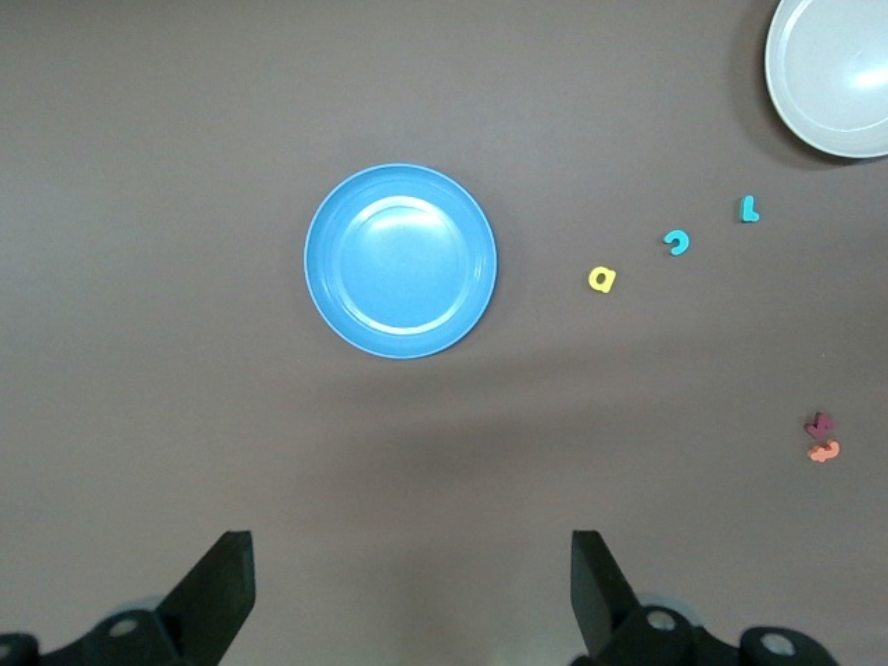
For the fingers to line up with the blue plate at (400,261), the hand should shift 0.041m left.
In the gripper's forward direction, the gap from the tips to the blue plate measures 0.411m.
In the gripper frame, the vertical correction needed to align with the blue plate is 0.108m up.
